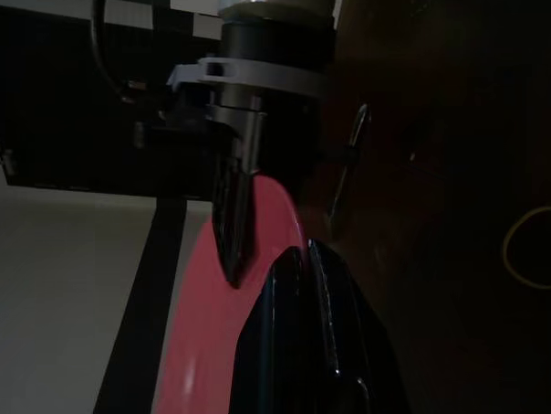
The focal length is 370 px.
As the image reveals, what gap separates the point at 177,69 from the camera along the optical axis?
0.707 ft

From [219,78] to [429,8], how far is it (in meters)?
0.189

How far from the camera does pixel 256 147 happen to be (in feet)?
0.610

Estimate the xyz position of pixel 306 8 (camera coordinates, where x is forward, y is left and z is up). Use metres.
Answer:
(0.179, -0.015, 0.095)

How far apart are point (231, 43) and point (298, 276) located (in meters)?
0.148

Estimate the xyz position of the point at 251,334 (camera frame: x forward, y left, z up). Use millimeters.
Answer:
(73, 5, -25)

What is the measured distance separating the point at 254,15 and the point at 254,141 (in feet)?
0.198

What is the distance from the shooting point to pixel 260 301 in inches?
3.16

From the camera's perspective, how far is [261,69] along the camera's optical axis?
0.183 meters

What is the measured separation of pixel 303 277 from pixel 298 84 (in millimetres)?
128

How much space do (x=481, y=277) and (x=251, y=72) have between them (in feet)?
0.521

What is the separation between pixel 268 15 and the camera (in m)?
0.180

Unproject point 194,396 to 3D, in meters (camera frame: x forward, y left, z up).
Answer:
(0.232, 0.050, -0.118)

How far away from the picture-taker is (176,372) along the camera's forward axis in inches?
10.44

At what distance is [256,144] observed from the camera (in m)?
0.186

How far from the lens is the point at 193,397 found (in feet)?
0.764

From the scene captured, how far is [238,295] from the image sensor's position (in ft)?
0.638
